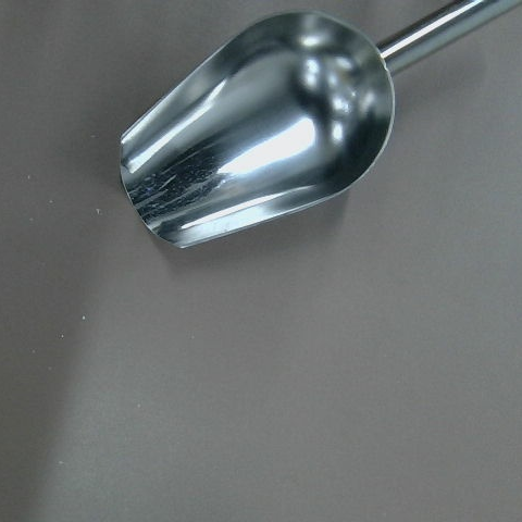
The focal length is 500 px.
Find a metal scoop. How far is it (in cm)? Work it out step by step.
Location: (262, 120)
Edge pixels: (254, 23), (374, 160)
Apparent size = sqrt((374 - 254)**2 + (160 - 23)**2) = 182 px
Actual size ~ 9.3 cm
Distance from the camera = focal length * actual size / apparent size = 500 * 9.3 / 182 = 25.5 cm
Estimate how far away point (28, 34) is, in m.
0.287
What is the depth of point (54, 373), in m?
0.296
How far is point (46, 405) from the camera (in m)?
0.296
